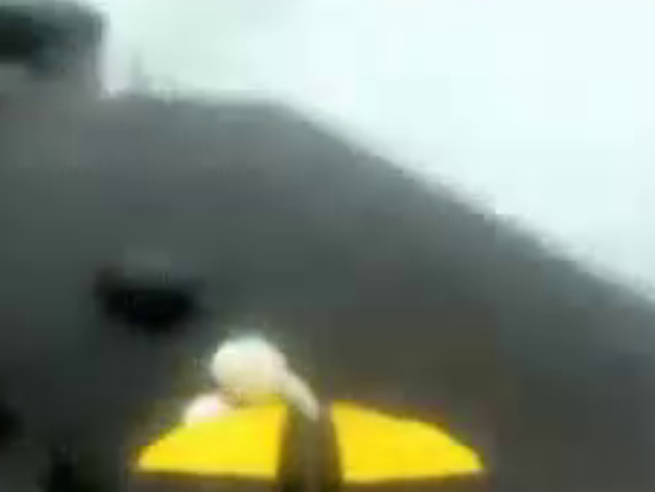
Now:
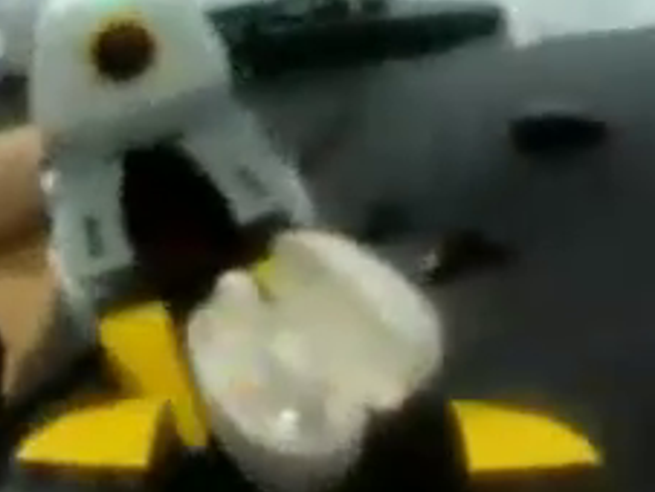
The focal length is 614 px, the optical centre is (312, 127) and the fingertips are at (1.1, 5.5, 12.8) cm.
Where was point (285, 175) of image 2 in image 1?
out of view
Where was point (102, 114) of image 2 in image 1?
out of view
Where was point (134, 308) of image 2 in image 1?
out of view
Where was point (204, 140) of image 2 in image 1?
out of view
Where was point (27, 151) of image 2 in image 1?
out of view
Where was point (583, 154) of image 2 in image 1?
[170, 332]
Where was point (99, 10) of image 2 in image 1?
out of view
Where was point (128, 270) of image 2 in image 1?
out of view
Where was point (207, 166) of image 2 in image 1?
out of view
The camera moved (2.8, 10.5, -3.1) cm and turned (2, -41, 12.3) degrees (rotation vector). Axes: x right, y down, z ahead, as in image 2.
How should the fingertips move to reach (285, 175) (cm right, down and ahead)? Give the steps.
Same point in image 1: out of view, so can't triangulate
Depth ≈ 22.4 cm
Right of the camera = (x - centre x) · depth / focal length = (285 - 312) · 22.4 / 614 = -1.0 cm
Down from the camera = (y - centre y) · depth / focal length = (175 - 127) · 22.4 / 614 = 1.8 cm
Offset = (right, down, depth) - fingertips = (-1.0, 1.8, 22.4) - (1.1, 5.5, 12.8) = (-2.1, -3.7, 9.6) cm
Between the fingers? no
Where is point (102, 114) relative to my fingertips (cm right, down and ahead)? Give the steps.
Same point in image 1: out of view, so can't triangulate
Depth ≈ 22.1 cm
Right of the camera ≈ -7.9 cm
Down from the camera ≈ -0.5 cm
Offset = (right, down, depth) - fingertips = (-7.9, -0.5, 22.1) - (1.1, 5.5, 12.8) = (-9.0, -6.0, 9.3) cm
Between the fingers? no
